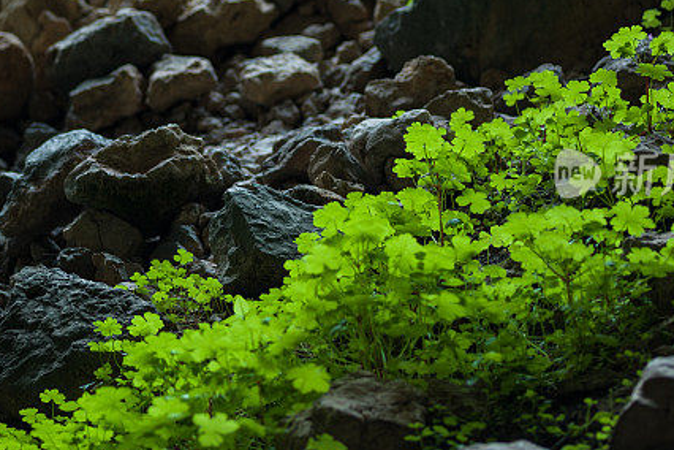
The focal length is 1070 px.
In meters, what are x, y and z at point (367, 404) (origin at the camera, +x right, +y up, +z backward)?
(0.10, -0.59, -3.59)

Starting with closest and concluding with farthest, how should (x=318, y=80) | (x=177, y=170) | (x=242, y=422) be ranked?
(x=242, y=422), (x=177, y=170), (x=318, y=80)

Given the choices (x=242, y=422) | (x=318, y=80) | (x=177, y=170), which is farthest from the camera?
(x=318, y=80)

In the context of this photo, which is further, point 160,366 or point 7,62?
point 7,62

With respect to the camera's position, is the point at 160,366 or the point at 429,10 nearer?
the point at 160,366

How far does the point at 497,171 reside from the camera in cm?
500

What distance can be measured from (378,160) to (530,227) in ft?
5.64

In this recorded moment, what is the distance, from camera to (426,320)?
12.2 ft

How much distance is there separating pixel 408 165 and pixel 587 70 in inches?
79.3

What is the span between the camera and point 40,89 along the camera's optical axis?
6.97m

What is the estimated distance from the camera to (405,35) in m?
6.32

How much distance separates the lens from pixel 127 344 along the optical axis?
386 cm

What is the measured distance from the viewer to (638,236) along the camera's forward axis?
12.8 feet

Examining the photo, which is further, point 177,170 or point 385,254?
point 177,170

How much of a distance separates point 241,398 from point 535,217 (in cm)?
117

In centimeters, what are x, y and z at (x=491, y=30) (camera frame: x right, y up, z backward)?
(88, 111, -612)

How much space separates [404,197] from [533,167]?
839 millimetres

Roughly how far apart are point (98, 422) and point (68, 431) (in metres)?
0.11

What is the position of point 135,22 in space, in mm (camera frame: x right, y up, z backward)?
(-1284, 1285, -6697)

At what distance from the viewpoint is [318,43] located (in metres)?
6.91

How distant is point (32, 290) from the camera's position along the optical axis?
485 centimetres

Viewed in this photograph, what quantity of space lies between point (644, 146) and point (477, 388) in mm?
1398

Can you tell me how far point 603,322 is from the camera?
382cm
